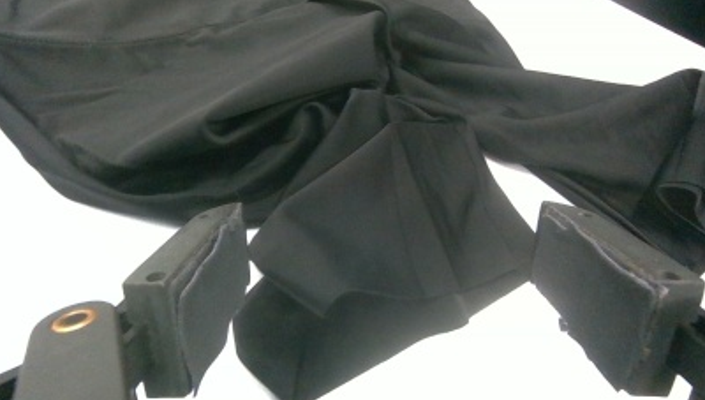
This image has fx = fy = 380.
<question>How far away does pixel (x=490, y=254) sit from the point where this was shot?</question>
<answer>Approximately 17.7 centimeters</answer>
<question>Depth reading at pixel (x=610, y=51)?</question>
<answer>Approximately 34.1 centimeters</answer>
<question>Could you estimate how far pixel (x=281, y=154) is from the camera?</question>
<answer>Approximately 16.9 centimeters</answer>
<question>How far into the scene is pixel (x=573, y=159), counting from the camera?</question>
<answer>Approximately 22.1 centimeters</answer>
